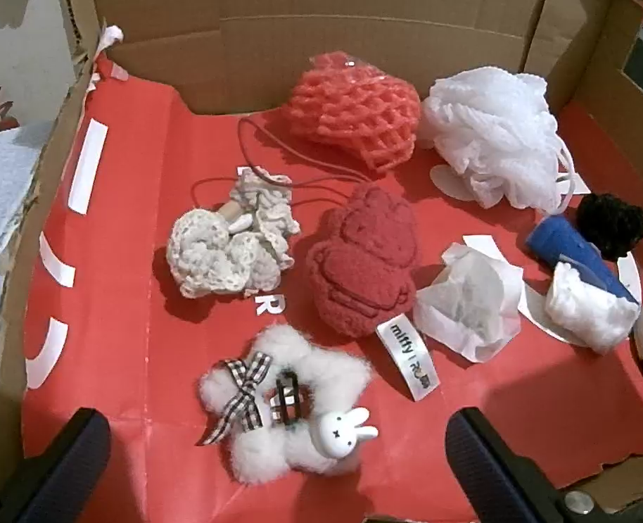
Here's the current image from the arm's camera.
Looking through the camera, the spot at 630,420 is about 16.2 cm away.
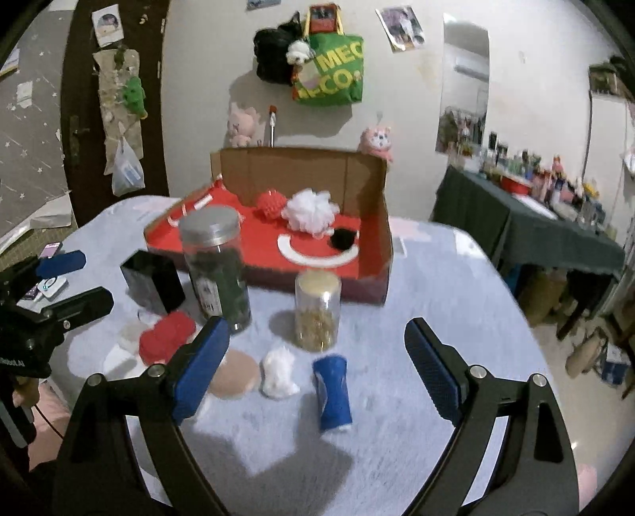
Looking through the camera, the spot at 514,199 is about 73.0 cm away.
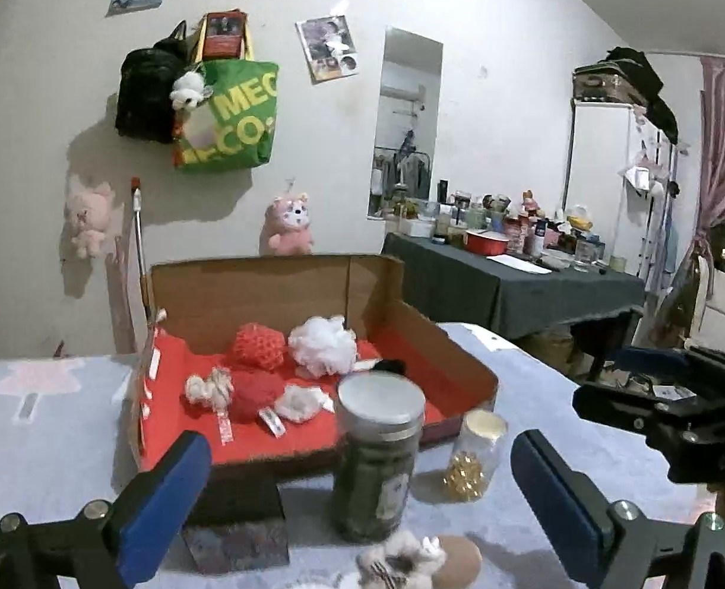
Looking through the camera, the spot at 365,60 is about 125.9 cm away.
